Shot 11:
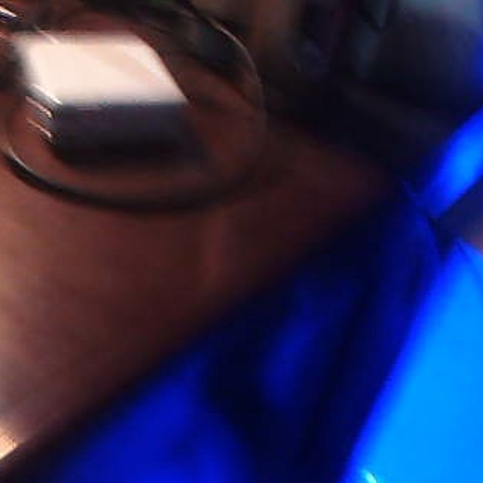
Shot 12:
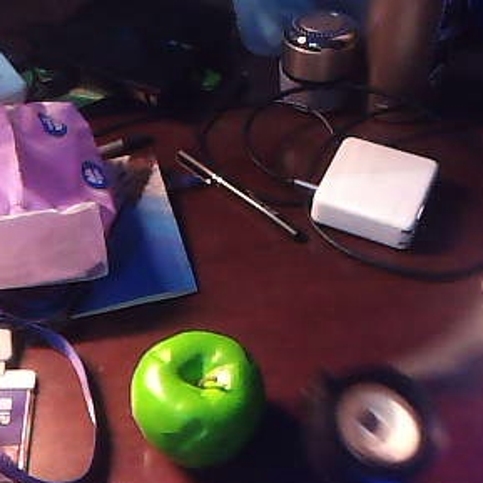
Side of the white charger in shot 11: left.
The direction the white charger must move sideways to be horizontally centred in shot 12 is left.
